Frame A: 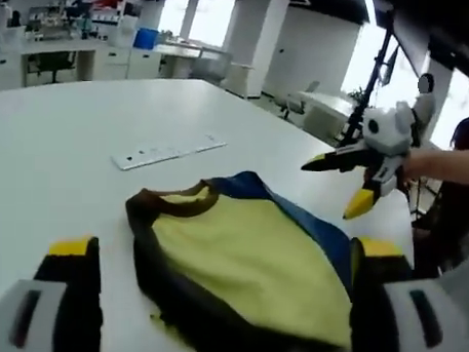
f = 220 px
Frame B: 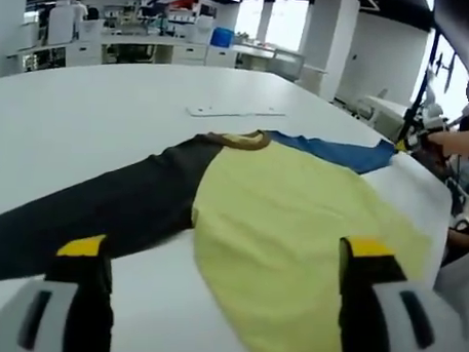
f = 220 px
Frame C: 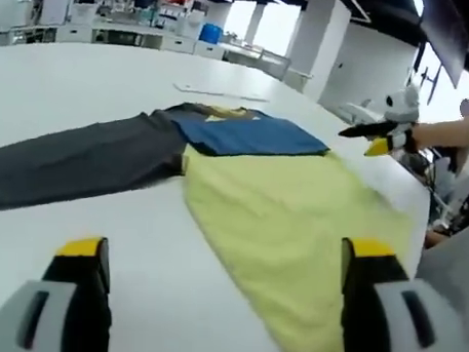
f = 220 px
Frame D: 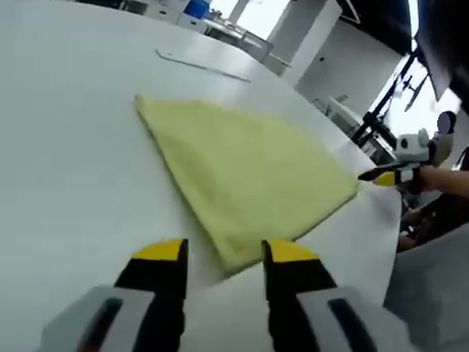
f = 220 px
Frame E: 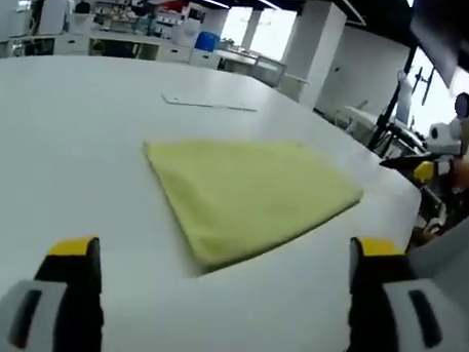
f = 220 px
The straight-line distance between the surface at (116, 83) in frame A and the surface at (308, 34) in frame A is five hundred three centimetres.
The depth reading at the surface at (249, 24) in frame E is five hundred seventy-two centimetres.
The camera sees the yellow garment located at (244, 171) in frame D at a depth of twenty-four centimetres.
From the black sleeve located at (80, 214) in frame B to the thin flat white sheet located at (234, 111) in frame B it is forty-five centimetres.
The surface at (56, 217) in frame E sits sixteen centimetres from the camera.
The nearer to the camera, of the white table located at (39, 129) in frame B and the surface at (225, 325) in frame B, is the surface at (225, 325) in frame B.
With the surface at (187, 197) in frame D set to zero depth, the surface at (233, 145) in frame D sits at ten centimetres.
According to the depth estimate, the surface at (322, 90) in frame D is four hundred sixty-seven centimetres from the camera.
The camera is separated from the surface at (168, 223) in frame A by twenty-nine centimetres.
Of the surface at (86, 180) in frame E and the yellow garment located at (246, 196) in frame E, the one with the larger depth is the yellow garment located at (246, 196) in frame E.
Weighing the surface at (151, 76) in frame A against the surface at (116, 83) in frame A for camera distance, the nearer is the surface at (116, 83) in frame A.
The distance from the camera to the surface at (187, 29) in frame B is two hundred sixteen centimetres.
